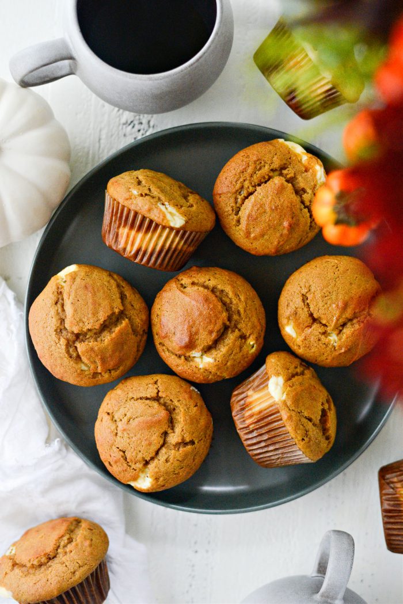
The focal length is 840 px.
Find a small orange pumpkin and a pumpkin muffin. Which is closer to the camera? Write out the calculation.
Small orange pumpkin: pixel (341, 210), depth ≈ 43.8 cm
Pumpkin muffin: pixel (88, 325), depth ≈ 52.7 cm
Compare the depths: 43.8 < 52.7
Closer: small orange pumpkin
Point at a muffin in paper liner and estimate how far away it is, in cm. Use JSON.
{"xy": [296, 73], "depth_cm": 49.5}
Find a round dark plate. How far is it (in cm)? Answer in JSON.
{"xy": [216, 249], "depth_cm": 56.8}
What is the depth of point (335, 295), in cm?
52.6
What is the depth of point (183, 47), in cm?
49.4
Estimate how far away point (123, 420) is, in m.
0.539
